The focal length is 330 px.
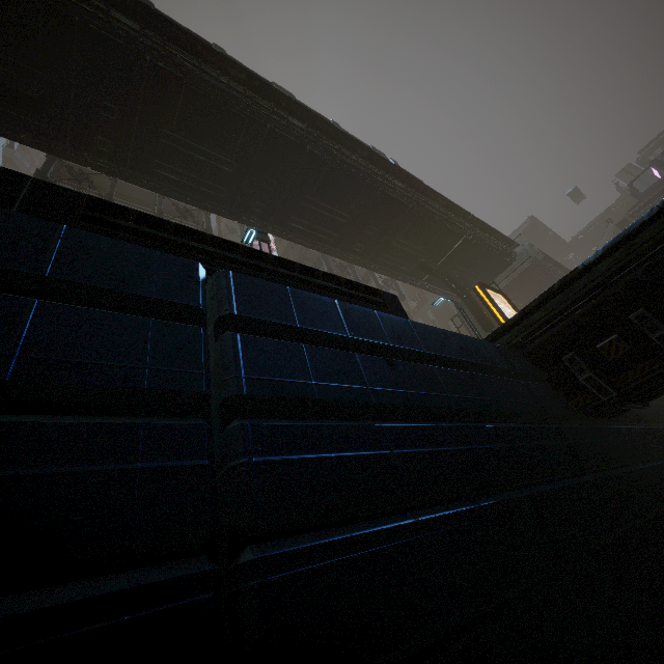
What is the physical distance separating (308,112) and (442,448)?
14438 millimetres

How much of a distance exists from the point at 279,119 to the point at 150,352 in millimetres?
13473

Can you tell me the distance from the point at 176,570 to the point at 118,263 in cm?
251

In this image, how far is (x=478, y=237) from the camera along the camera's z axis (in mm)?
20781

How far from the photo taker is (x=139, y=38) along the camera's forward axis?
1027cm

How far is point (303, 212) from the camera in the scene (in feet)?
53.1

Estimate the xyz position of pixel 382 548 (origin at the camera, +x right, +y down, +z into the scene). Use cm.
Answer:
(40, 171, 262)

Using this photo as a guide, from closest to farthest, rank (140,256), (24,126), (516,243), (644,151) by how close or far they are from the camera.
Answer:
(140,256) → (24,126) → (516,243) → (644,151)

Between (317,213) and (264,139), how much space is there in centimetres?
418

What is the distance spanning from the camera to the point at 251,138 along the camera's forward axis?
13.1 metres

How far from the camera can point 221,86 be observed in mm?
11688

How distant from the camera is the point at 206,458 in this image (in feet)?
7.69

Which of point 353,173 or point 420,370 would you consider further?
point 353,173

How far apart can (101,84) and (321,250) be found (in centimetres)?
1141

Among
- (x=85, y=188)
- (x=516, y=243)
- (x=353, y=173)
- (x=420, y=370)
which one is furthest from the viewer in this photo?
(x=516, y=243)

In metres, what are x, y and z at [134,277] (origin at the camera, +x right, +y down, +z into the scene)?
(-1.79, -0.49, 3.01)

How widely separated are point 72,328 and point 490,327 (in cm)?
2063

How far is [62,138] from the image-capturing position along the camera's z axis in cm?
1156

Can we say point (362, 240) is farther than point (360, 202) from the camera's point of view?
Yes

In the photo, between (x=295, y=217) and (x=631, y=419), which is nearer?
(x=631, y=419)

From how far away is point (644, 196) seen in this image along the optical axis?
33375 mm

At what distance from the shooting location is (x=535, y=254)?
90.5 ft

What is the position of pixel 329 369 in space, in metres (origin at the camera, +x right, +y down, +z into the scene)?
(-0.03, 0.41, 3.64)
